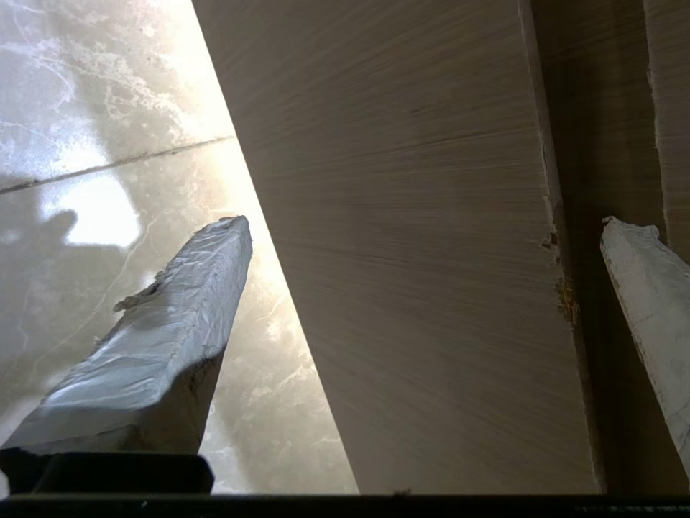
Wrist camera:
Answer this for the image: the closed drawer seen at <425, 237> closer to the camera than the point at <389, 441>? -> yes
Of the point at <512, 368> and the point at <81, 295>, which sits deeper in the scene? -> The point at <81, 295> is farther.
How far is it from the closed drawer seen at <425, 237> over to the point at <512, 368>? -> They're about 58 mm apart.
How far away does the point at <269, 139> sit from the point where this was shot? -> Maybe 291 mm.
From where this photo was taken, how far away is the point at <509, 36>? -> Approximately 125 mm.
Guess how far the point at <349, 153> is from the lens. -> It's about 207 mm away.
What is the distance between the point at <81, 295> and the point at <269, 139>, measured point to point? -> The distance is about 324 mm.
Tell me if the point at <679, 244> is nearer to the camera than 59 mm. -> no
